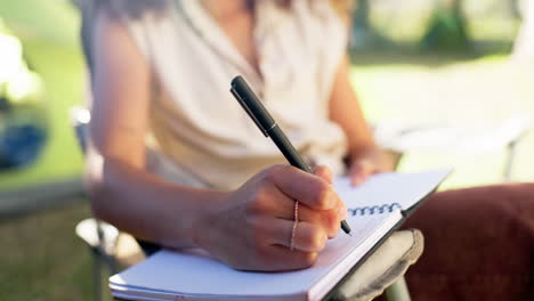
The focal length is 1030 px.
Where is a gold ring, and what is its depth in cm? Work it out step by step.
Position in the image: (294, 225)
Opposite edges: (291, 250), (297, 202)
Apparent span = √((297 − 291)² + (250 − 202)²) = 48 px
Real span ≈ 3.1 cm
Distance from the camera = focal length × real span ÷ apparent span = 1030 × 3.1 ÷ 48 = 66.5 cm
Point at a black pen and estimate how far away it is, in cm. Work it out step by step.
Position in the image: (269, 127)
Opposite edges: (233, 80), (349, 232)
Apparent span = √((349 − 233)² + (232 − 80)²) = 191 px
Real span ≈ 12.5 cm
Distance from the camera = focal length × real span ÷ apparent span = 1030 × 12.5 ÷ 191 = 67.4 cm
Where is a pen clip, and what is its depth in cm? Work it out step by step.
Position in the image: (248, 111)
Opposite edges: (231, 88), (267, 136)
Apparent span = √((267 − 231)² + (136 − 88)²) = 60 px
Real span ≈ 3.9 cm
Distance from the camera = focal length × real span ÷ apparent span = 1030 × 3.9 ÷ 60 = 67.0 cm
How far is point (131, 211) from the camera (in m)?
0.828
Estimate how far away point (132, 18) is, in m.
0.964
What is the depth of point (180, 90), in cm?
100.1
